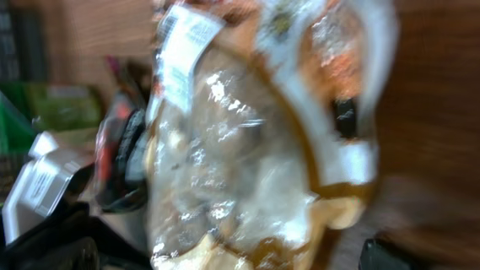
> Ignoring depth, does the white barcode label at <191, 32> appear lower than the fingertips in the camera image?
No.
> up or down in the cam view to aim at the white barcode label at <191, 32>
In image space, the end effector points at the white barcode label at <191, 32> after moving up.
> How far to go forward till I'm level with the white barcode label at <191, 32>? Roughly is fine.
Along the tool axis, the white barcode label at <191, 32> sits beyond the tool tip by 5 cm.
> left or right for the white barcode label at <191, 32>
The white barcode label at <191, 32> lies to the gripper's left.
